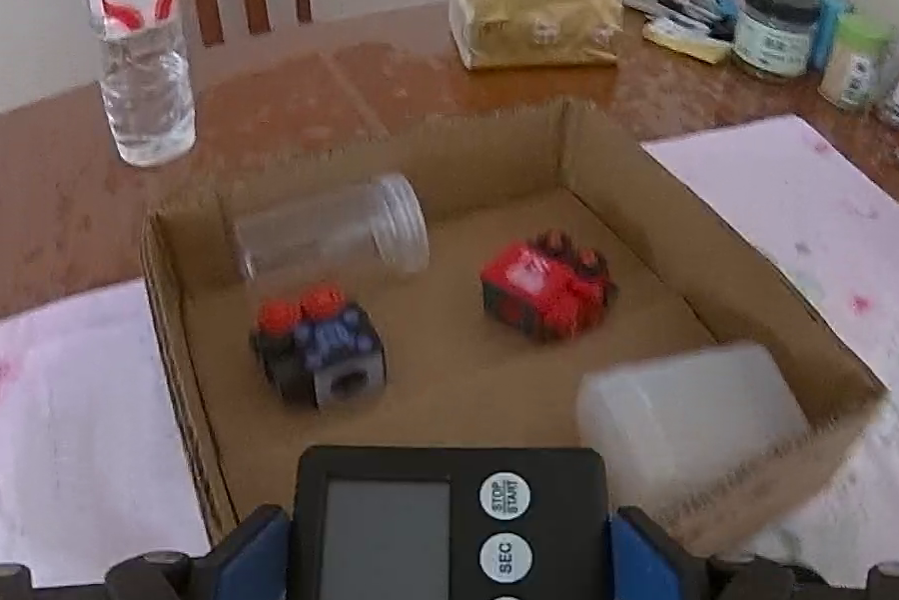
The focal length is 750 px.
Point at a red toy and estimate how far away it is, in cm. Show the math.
Pixel: (546, 288)
Edges: (486, 311), (606, 266)
Apparent size = √((606 - 486)² + (311 - 266)²) = 128 px
Real size ≈ 6.1 cm
Distance from the camera = focal length × real size / apparent size = 750 × 6.1 / 128 = 35.7 cm
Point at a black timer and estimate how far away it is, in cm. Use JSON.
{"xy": [430, 563], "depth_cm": 13.3}
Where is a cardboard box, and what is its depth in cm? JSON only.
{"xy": [496, 179], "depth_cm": 41.9}
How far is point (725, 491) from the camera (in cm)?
22.4
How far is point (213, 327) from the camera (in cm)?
35.9
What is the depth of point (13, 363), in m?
0.351
